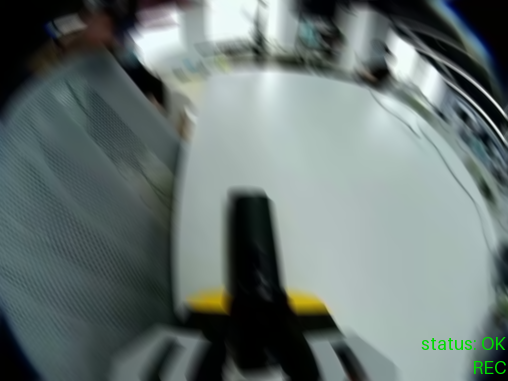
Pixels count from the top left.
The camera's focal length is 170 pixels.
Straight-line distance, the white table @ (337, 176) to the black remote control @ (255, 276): 15.9 cm.
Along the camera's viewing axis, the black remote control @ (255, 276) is 10.9 cm out.
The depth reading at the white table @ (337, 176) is 20.2 cm.
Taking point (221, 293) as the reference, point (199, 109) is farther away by 21.4 cm.
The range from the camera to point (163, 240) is 16.0 cm.
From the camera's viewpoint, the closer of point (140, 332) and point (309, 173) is point (140, 332).
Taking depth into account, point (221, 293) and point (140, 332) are 9.2 cm apart.
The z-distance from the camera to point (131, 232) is 12.5 cm.
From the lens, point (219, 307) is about 7.6 cm away.
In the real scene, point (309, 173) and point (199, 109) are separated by 24.9 cm, point to point.
